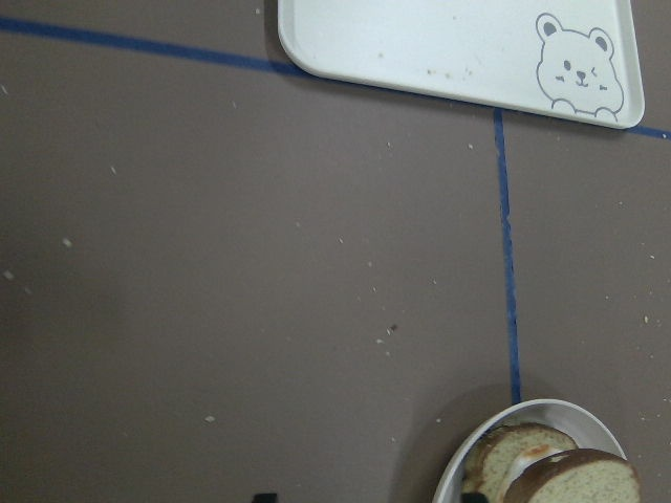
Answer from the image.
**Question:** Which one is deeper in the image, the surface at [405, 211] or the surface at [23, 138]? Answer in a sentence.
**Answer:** Of the surface at [23, 138] and the surface at [405, 211], the one with the larger depth is the surface at [405, 211].

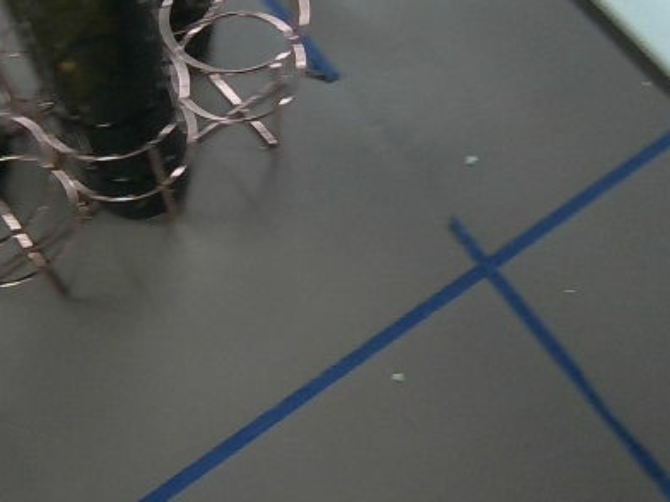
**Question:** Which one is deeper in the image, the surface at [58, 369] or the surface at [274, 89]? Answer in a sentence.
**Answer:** Of the surface at [274, 89] and the surface at [58, 369], the one with the larger depth is the surface at [274, 89].

